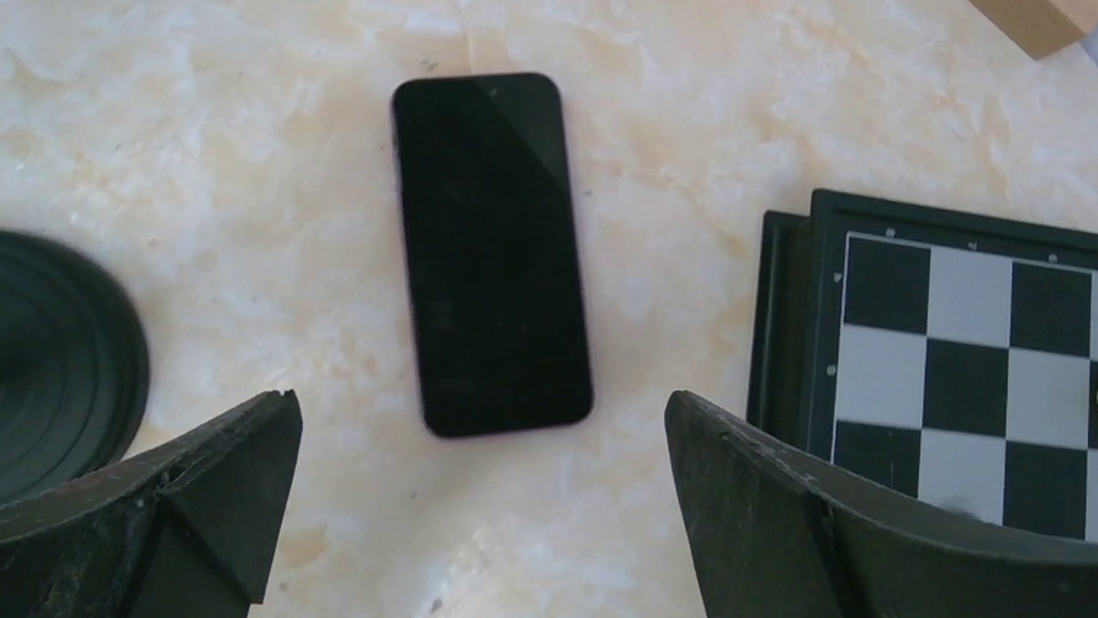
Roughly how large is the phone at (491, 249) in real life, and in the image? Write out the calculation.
Real size ≈ 14.6 cm
Edge pixels: (472, 76), (511, 431)
Size in pixels = sqrt((511 - 472)^2 + (431 - 76)^2) = 357 px
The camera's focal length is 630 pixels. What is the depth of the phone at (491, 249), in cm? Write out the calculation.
Depth = focal length * real size / size in pixels = 630 * 14.6 / 357 = 25.8 cm
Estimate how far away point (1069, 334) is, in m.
0.249
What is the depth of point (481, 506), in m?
0.256
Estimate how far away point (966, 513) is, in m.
0.237
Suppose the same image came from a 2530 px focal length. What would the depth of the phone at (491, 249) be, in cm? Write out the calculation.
Depth = focal length * real size / size in pixels = 2530 * 14.6 / 357 = 103.5 cm
